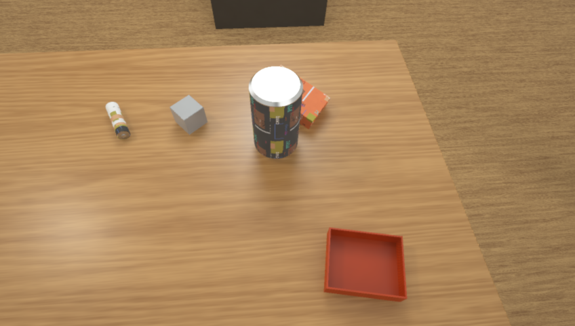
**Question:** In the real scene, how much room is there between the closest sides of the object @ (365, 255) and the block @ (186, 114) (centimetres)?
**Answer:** 25.2

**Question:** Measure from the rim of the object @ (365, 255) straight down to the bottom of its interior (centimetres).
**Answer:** 2.1

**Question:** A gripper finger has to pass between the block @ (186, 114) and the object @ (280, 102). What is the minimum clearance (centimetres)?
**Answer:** 8.1

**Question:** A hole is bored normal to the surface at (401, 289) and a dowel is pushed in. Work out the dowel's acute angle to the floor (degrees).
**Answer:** 2

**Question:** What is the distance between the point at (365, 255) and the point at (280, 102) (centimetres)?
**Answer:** 21.5

